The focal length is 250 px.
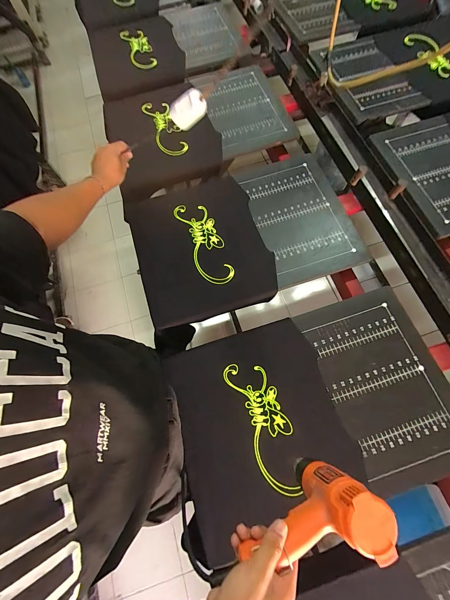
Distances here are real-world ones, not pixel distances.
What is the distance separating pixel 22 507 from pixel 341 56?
4.780 ft

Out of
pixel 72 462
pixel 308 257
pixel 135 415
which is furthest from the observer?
pixel 308 257

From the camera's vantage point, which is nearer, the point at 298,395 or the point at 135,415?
the point at 135,415

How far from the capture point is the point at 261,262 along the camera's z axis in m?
0.690

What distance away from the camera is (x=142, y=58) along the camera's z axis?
3.647 feet

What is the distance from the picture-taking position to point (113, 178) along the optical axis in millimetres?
592

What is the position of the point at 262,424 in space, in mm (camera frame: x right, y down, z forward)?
(82, 272, 550)

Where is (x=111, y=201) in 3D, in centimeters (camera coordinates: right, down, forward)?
(-86.1, -75.2, 192.3)

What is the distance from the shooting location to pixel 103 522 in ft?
0.855

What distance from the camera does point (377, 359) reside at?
0.586 meters

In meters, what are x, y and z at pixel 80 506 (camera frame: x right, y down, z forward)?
(-0.135, 0.193, 0.236)

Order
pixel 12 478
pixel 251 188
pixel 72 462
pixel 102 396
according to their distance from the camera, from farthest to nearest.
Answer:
1. pixel 251 188
2. pixel 102 396
3. pixel 72 462
4. pixel 12 478

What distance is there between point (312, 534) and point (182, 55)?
5.117 ft

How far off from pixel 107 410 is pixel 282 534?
0.832 ft

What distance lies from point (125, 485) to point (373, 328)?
1.934ft

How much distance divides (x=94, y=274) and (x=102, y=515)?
1.857 metres

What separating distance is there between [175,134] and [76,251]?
143.1 cm

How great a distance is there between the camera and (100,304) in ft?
5.793

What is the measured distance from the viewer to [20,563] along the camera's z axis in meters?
0.183

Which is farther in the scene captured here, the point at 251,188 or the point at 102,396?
the point at 251,188

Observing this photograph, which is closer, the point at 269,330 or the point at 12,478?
the point at 12,478

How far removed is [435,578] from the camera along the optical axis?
45.9 cm

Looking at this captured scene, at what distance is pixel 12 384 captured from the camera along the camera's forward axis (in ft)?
0.698
